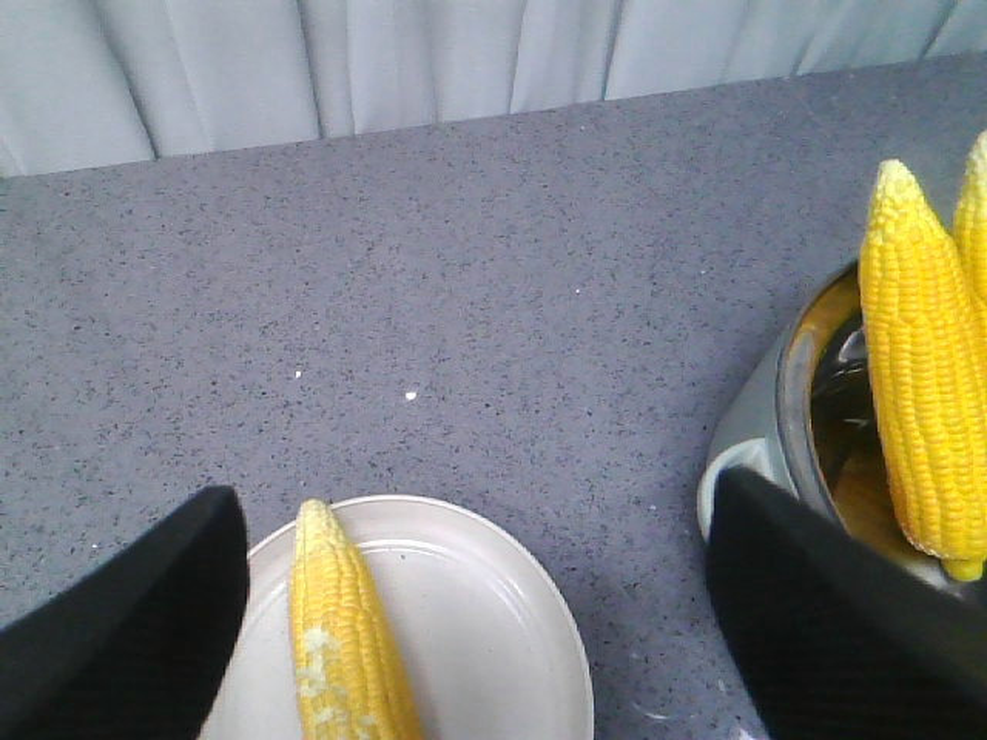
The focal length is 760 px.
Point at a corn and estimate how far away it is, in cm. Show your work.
Pixel: (355, 689)
Edge pixels: (292, 634), (384, 615)
Size in the image = √((384 - 292)² + (634 - 615)²) = 94 px
Physical size ≈ 4.2 cm
Depth = focal length × physical size / size in the image = 760 × 4.2 / 94 = 34.0 cm
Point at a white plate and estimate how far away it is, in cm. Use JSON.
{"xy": [481, 620], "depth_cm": 39.1}
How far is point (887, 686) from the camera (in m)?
0.08
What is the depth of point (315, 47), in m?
0.57
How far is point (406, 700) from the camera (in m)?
0.34
